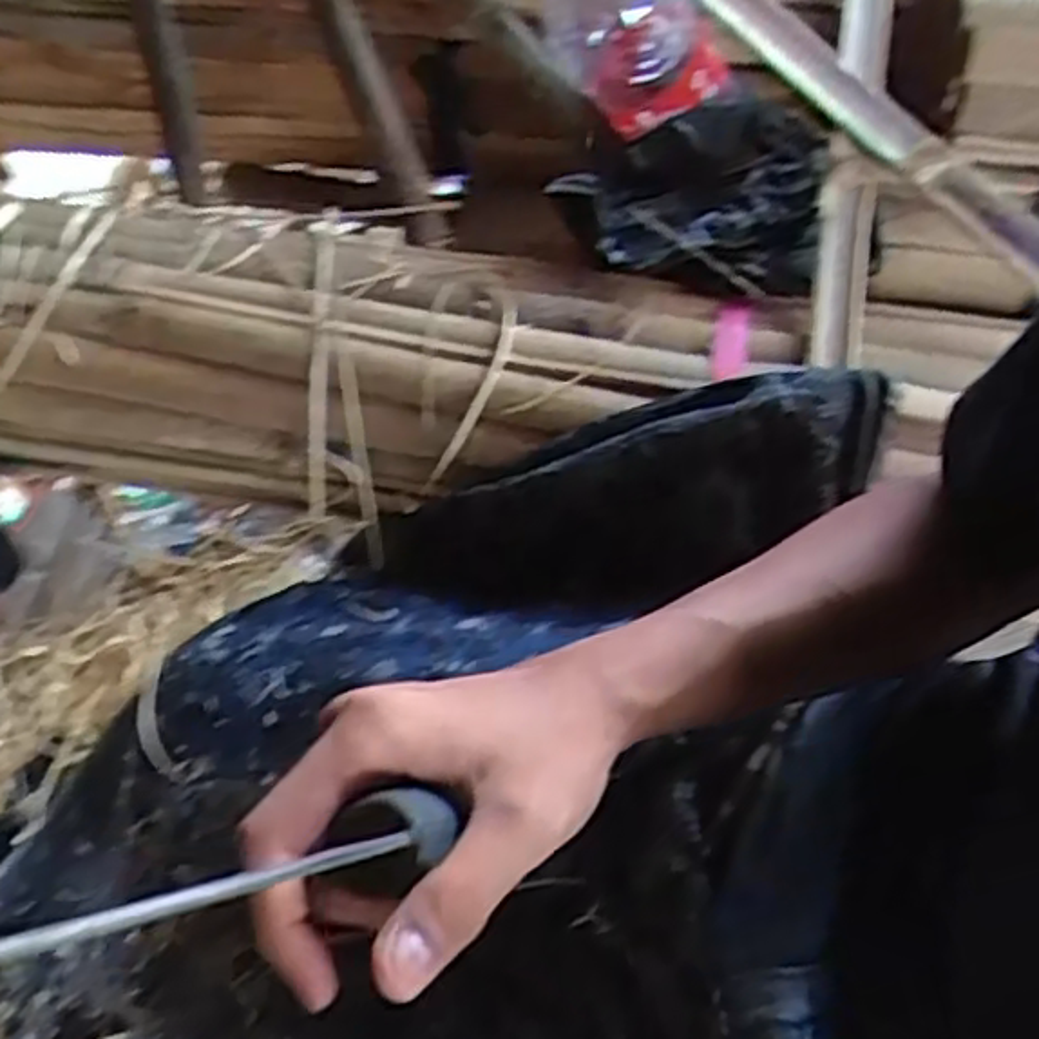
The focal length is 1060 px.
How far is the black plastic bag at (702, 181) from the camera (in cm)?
70.5
